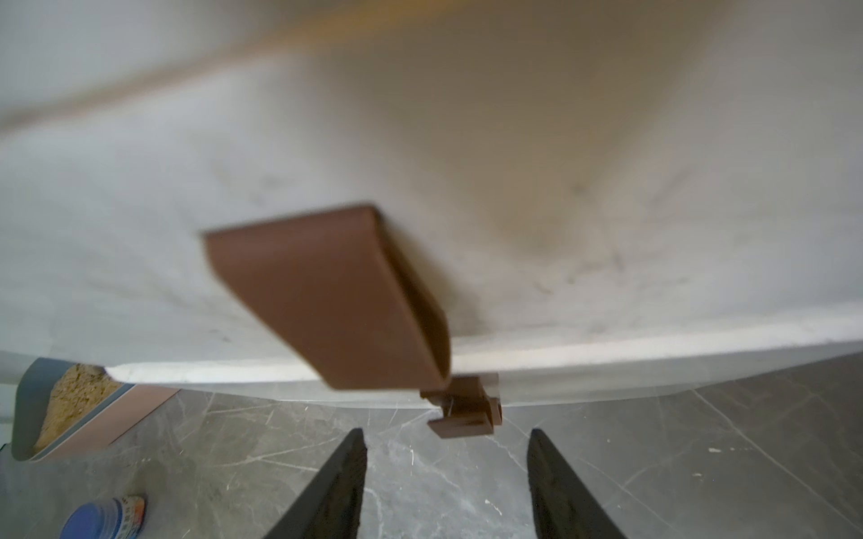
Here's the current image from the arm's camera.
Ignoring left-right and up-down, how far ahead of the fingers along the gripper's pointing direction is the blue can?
2.2 in
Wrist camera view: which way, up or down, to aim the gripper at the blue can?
down
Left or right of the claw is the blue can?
left
